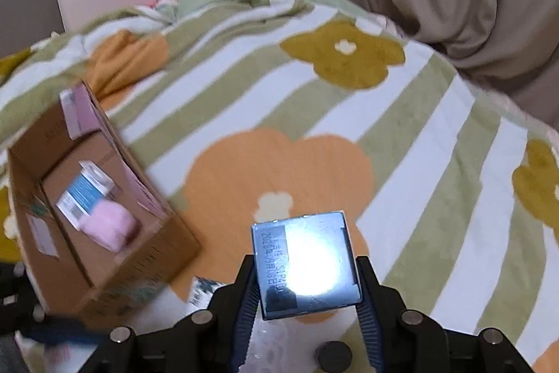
Q: From the camera's point of view, which is nearer: the blanket seen at 395,138 or the cardboard box seen at 147,268?
1. the cardboard box 2. the blanket
A: 1
Q: How wide must the gripper open to fit around the small box seen at 306,263?
1. 30 cm 2. 7 cm 3. 15 cm 4. 4 cm
A: 4
Q: In terms of distance to the camera, which is greater: the small round cap seen at 334,357 or the small box seen at 306,263?
1. the small round cap 2. the small box
A: 1
